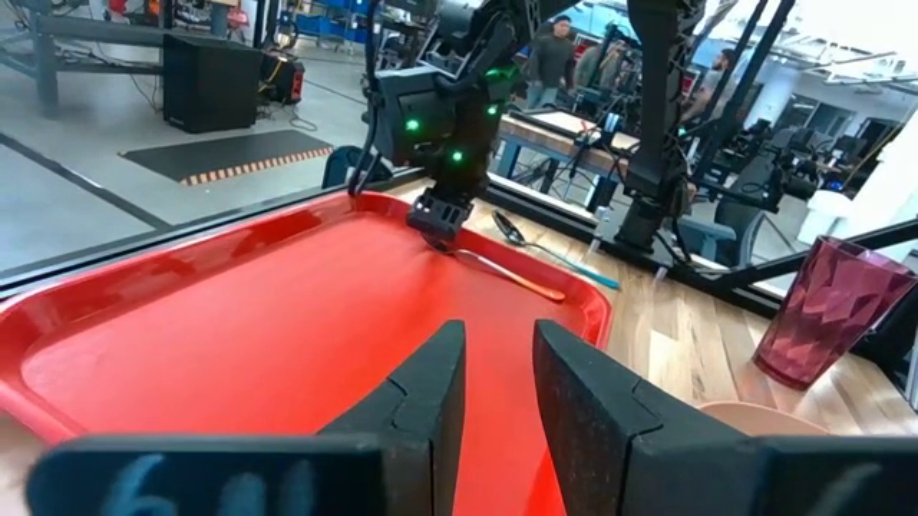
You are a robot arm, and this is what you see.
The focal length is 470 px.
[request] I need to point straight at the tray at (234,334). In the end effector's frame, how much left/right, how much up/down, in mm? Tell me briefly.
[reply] You'd move 180 millimeters left and 112 millimeters down.
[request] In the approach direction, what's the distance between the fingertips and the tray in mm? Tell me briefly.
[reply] 207 millimeters ahead.
